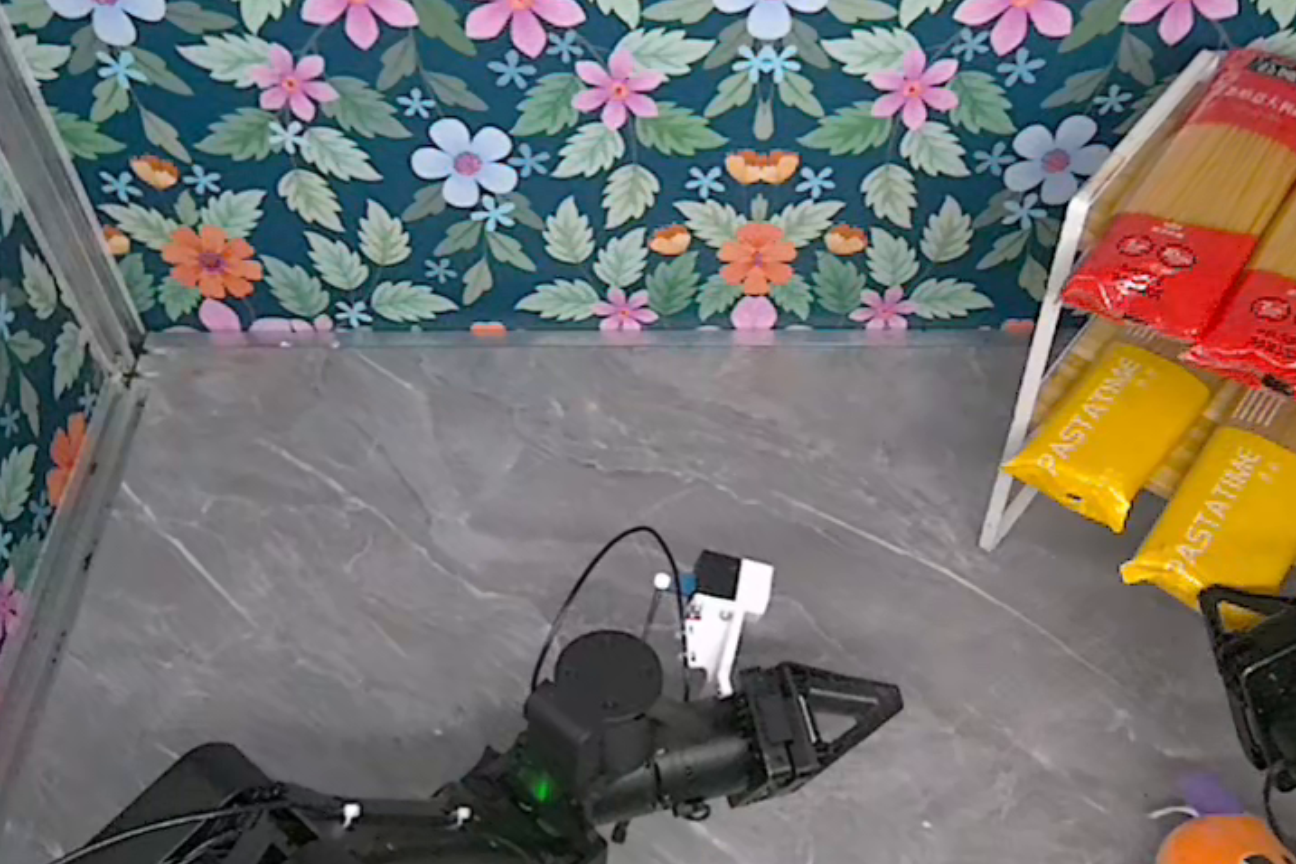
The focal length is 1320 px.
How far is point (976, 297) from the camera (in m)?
1.229
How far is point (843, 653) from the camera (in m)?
1.027
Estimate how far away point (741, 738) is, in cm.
75.3
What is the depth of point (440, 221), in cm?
117.1
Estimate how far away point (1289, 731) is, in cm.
72.8
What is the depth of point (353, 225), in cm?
117.1
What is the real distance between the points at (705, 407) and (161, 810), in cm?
73.7
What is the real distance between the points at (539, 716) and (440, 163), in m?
0.601
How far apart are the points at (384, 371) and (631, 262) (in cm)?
24.8
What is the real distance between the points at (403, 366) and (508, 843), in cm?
66.1
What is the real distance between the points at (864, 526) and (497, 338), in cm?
40.2
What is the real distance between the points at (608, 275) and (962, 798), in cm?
56.3
